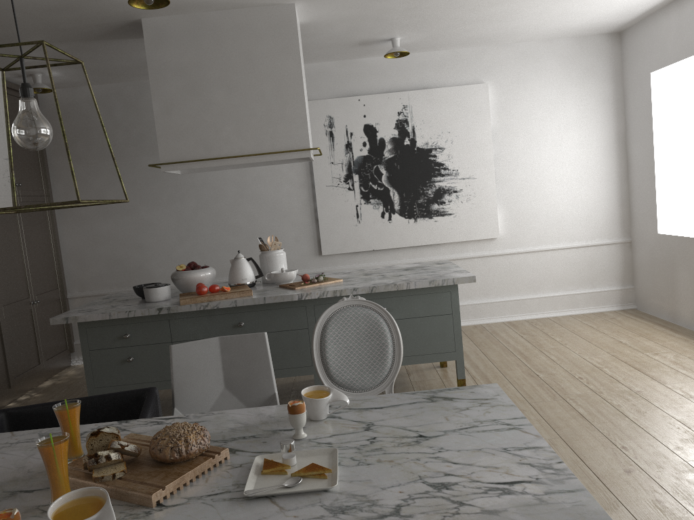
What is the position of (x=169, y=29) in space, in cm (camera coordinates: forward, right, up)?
(351, -104, 135)

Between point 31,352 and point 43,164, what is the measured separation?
1.60m

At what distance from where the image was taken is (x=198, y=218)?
5.21m

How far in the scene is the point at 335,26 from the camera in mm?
4066

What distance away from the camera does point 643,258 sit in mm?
5083

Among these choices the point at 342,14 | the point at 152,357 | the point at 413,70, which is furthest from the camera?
the point at 413,70

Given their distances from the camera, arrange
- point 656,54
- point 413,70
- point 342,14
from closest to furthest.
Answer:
point 342,14 → point 656,54 → point 413,70

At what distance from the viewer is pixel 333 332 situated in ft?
7.75

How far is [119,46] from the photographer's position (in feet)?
13.2

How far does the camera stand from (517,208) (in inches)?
206

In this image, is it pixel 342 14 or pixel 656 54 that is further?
pixel 656 54

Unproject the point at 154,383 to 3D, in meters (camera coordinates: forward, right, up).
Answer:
(3.45, -1.10, -0.71)

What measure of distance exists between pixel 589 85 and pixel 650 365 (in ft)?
8.41

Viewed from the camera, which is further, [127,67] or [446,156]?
[446,156]

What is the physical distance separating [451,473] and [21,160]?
4616 mm

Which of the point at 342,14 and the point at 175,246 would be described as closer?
the point at 342,14

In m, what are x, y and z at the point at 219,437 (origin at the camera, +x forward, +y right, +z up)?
(1.71, -0.36, -0.50)

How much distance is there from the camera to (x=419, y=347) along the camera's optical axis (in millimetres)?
3442

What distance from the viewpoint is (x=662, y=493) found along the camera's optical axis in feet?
7.41

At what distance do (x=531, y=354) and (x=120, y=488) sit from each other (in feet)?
11.1

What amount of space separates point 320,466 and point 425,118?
13.5ft

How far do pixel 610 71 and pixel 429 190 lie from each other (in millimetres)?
1843

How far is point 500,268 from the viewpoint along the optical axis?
208 inches
